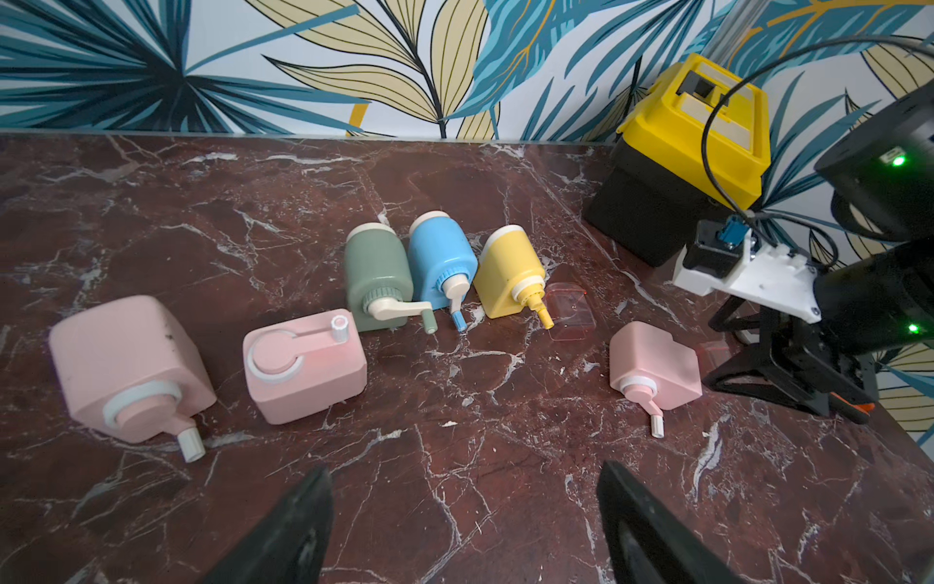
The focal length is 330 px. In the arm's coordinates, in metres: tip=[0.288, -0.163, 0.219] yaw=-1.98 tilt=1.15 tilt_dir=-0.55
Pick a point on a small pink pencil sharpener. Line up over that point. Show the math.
Small pink pencil sharpener: pixel (303, 355)
Spot straight below the gripper: (388, 527)
Offset right in the image ≈ -0.080 m
Offset up in the image ≈ 0.089 m
Image right, in the arm's axes = (cos(yaw), sin(yaw)) = (cos(-1.98), sin(-1.98)) = (-0.398, -0.917)
Image up, in the arm's axes = (-sin(yaw), cos(yaw)) = (0.917, -0.398)
Move = offset right · image right + offset up · image up = -0.080 · (-0.398, -0.917) + 0.089 · (0.917, -0.398) = (0.113, 0.038) m
New position = tip + move = (0.288, -0.163) + (0.113, 0.038) = (0.401, -0.125) m
Length of the move = √(0.113² + 0.038²) = 0.119 m
Lined up before the move (within 0.02 m)? 0.119 ≥ 0.02, so no
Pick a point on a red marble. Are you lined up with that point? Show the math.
Red marble: pixel (472, 443)
Spot straight below the gripper: (388, 527)
Offset right in the image ≈ 0.067 m
Offset up in the image ≈ 0.061 m
Image right, in the arm's axes = (cos(yaw), sin(yaw)) = (cos(-1.98), sin(-1.98)) = (-0.398, -0.917)
Image up, in the arm's axes = (-sin(yaw), cos(yaw)) = (0.917, -0.398)
Move = offset right · image right + offset up · image up = 0.067 · (-0.398, -0.917) + 0.061 · (0.917, -0.398) = (0.029, -0.086) m
New position = tip + move = (0.288, -0.163) + (0.029, -0.086) = (0.317, -0.249) m
Length of the move = √(0.029² + (-0.086)²) = 0.091 m
Lined up (within 0.02 m)? 0.091 ≥ 0.02, so no
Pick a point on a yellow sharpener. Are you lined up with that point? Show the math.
Yellow sharpener: pixel (511, 274)
Spot straight below the gripper: (388, 527)
Offset right in the image ≈ 0.086 m
Offset up in the image ≈ 0.193 m
Image right, in the arm's axes = (cos(yaw), sin(yaw)) = (cos(-1.98), sin(-1.98)) = (-0.398, -0.917)
Image up, in the arm's axes = (-sin(yaw), cos(yaw)) = (0.917, -0.398)
Move = offset right · image right + offset up · image up = 0.086 · (-0.398, -0.917) + 0.193 · (0.917, -0.398) = (0.143, -0.156) m
New position = tip + move = (0.288, -0.163) + (0.143, -0.156) = (0.431, -0.319) m
Length of the move = √(0.143² + (-0.156)²) = 0.212 m
Lined up (within 0.02 m)? 0.212 ≥ 0.02, so no
